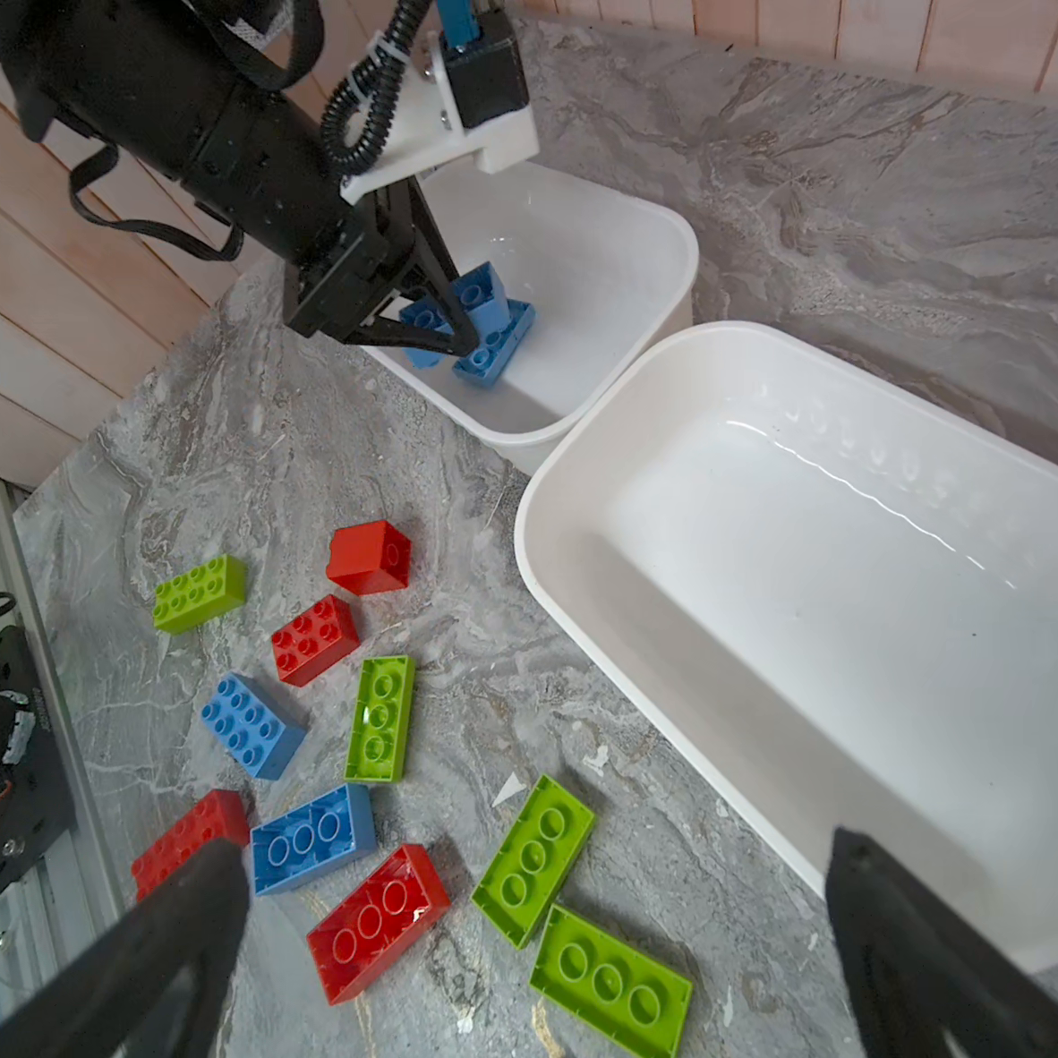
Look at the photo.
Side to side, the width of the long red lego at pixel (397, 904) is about 0.04 metres.
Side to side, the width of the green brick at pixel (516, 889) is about 0.03 metres.
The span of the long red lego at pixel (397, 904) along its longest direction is 0.07 metres.
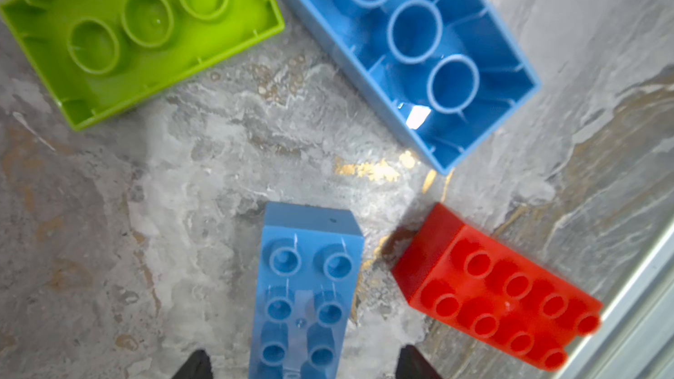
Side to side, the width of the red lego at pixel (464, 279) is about 0.03 metres.
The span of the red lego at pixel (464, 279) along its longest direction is 0.07 metres.
